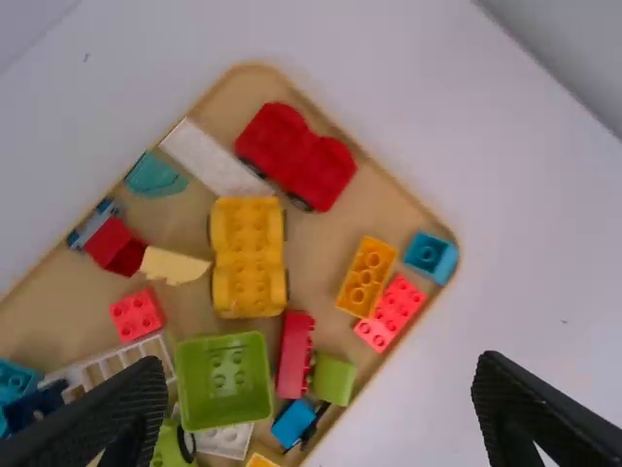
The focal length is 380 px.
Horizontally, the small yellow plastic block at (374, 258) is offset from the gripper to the right.
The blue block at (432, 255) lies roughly 9.8 inches from the fingertips.
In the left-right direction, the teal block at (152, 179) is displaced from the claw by 5.2 inches left.
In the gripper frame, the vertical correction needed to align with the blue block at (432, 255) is 3.3 inches down.
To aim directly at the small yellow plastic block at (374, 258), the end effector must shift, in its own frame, down.
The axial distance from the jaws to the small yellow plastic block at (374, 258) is 8.3 inches.
